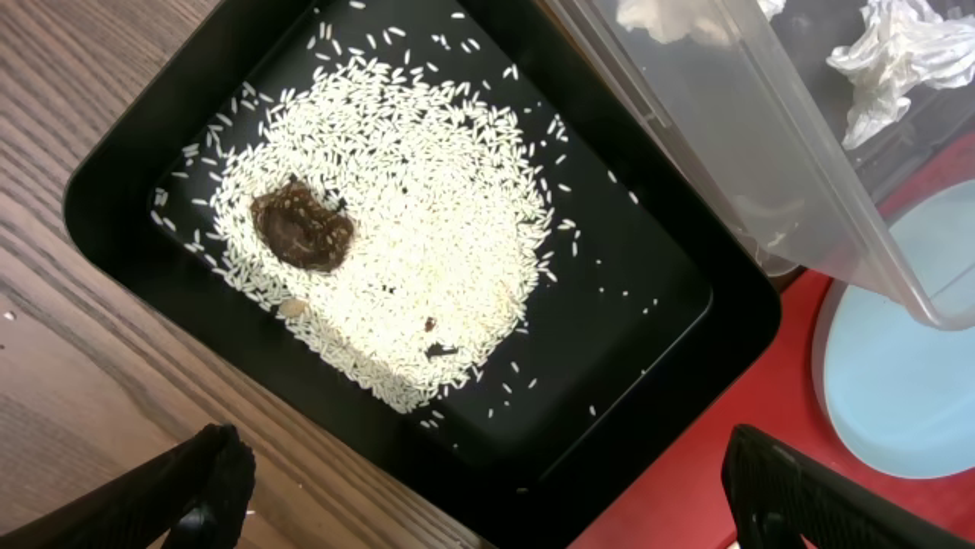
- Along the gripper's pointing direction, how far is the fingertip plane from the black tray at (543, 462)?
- Approximately 137 mm
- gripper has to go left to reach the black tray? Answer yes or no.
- No
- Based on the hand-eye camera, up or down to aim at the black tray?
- Down
